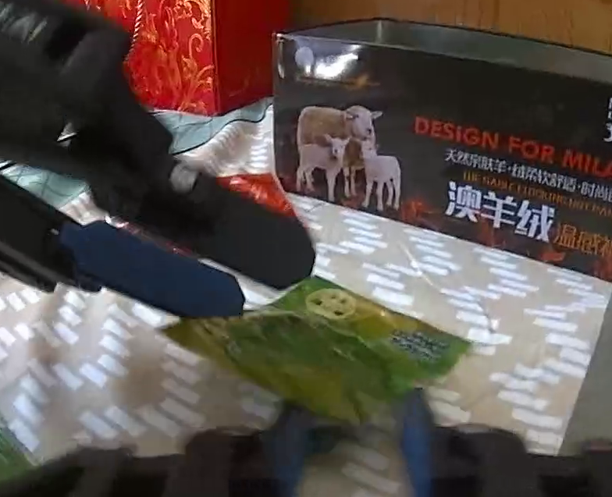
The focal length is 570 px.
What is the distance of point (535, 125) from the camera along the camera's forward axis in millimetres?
218

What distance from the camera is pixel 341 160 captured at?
281mm

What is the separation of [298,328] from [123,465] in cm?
9.7

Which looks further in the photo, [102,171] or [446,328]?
[446,328]

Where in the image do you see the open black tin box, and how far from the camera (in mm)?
[484, 156], 236 mm

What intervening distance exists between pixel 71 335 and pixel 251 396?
0.078 meters

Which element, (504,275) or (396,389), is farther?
(504,275)

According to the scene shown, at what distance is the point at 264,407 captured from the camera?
17.1 centimetres

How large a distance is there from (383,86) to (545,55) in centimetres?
13.0

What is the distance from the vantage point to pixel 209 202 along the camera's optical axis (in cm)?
12.3

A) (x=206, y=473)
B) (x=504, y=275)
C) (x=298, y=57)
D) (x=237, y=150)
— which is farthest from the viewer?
(x=237, y=150)

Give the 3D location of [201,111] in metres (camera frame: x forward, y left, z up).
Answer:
(0.447, 0.083, 0.109)

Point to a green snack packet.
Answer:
[328, 349]

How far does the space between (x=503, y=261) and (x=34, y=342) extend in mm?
193

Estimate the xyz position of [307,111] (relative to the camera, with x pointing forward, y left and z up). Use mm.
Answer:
(281, 0, 67)

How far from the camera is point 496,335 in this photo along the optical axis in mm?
192

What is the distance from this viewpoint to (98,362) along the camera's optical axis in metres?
0.190

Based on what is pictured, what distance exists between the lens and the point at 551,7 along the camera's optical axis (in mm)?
366

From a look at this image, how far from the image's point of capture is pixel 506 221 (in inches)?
9.55
